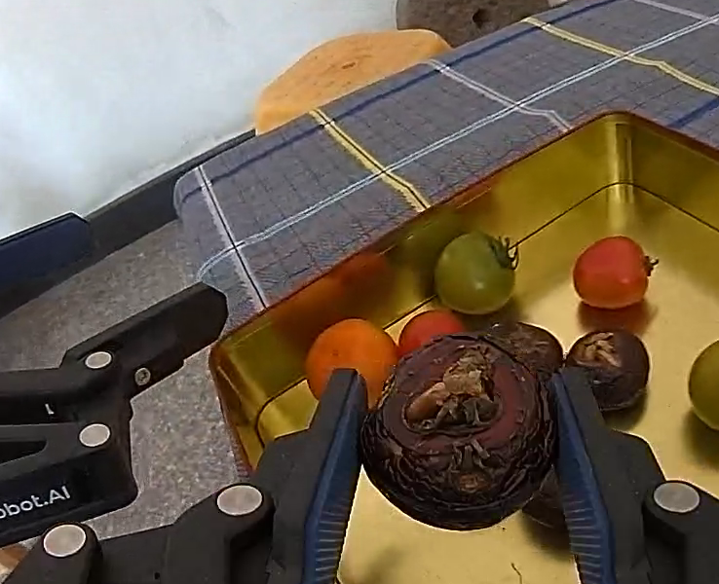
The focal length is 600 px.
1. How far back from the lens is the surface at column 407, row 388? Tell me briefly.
I'd estimate 110 millimetres.
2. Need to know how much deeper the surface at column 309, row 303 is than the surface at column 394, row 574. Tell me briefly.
Looks like 55 millimetres.
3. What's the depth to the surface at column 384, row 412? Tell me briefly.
Depth: 110 millimetres.
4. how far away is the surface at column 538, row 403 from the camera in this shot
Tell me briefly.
About 104 millimetres from the camera.
